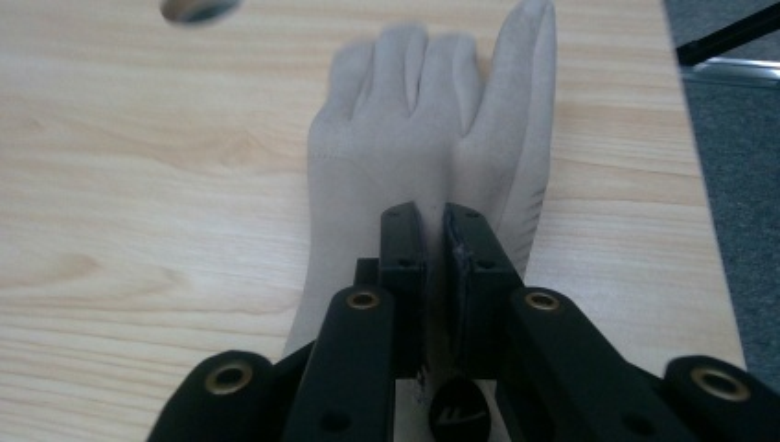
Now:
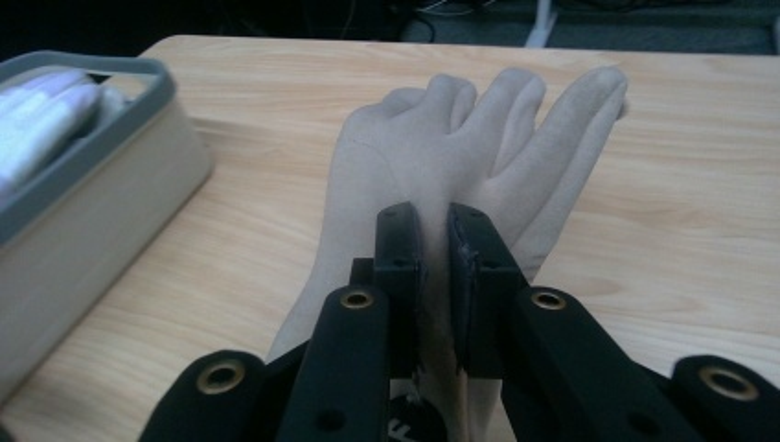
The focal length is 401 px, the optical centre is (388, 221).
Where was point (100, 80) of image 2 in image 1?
out of view
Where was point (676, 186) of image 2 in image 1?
[243, 107]
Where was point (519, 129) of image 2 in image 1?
moved
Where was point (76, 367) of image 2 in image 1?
out of view
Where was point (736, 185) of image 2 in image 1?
[315, 98]
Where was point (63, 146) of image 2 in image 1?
out of view
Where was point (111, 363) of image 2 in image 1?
out of view
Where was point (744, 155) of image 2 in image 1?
[343, 57]
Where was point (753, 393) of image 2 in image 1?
on the gripper
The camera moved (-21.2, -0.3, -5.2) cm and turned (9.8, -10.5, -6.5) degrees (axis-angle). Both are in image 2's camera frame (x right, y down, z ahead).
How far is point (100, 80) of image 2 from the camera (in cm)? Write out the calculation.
Match in image 1: out of view, so can't triangulate
Depth by eye ≈ 32.2 cm
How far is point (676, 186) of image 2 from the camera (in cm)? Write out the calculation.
Match in image 1: (243, 107)
Lens distortion: small
Without the rotation = (243, 107) rotated by (-9.8, 10.5, 6.5) degrees = (334, 171)
Shift in x = 334 - 676 = -342 px
Pixels from centre = 334 - 388 = -54 px
Depth = (focal length * move right - pixels from centre * move ahead) / shift = (401 * (-21.2) - (-54) * (-5.2)) / (-342) = (-8501.2 - 280.8) / (-342) = -8782 / (-342) = 25.7 cm
